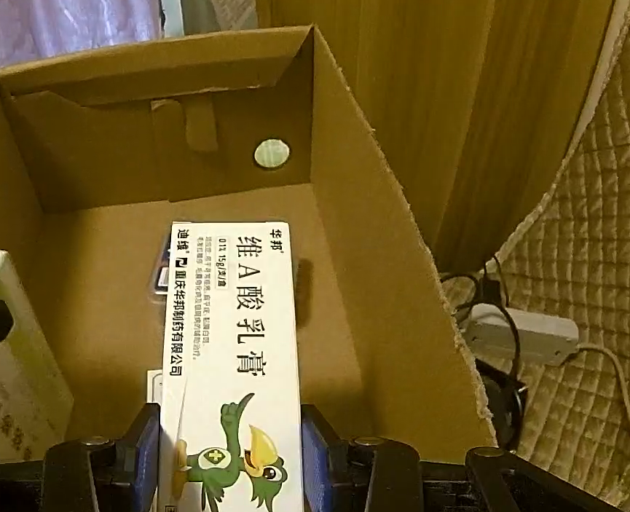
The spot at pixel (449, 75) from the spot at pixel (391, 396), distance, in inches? 21.0 inches
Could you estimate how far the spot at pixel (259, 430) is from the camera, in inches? 5.0 inches
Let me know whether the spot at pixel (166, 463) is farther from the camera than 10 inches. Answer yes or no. No
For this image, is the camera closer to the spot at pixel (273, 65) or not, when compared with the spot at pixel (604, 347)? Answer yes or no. Yes
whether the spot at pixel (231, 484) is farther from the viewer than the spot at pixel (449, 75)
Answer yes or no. No
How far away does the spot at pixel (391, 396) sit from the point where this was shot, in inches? 9.4 inches
